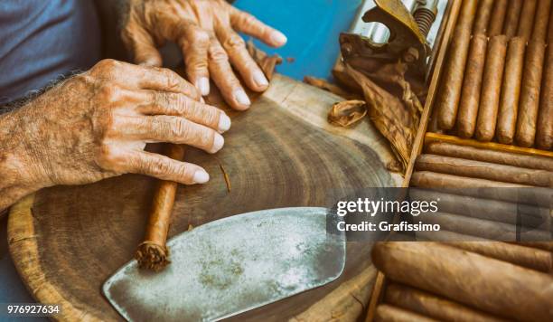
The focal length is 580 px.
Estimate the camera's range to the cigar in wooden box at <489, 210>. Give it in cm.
Maybe 49.8cm.
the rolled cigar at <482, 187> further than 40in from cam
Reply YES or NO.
NO.
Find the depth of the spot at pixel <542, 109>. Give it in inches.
That's 22.6in.
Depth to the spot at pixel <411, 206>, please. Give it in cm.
Roughly 52.3cm.
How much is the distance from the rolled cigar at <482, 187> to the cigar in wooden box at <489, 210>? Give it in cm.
roughly 2.6cm
